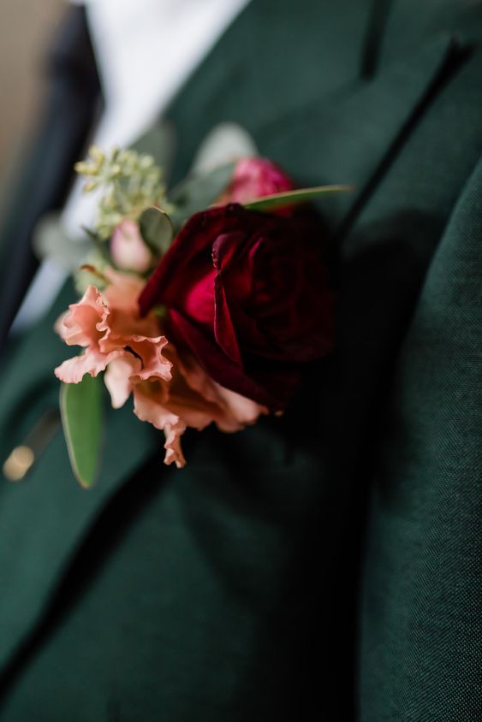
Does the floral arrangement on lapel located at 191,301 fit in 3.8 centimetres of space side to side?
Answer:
No
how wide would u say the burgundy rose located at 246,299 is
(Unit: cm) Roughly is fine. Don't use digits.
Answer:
Five centimetres
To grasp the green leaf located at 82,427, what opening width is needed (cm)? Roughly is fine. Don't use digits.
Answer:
One centimetre
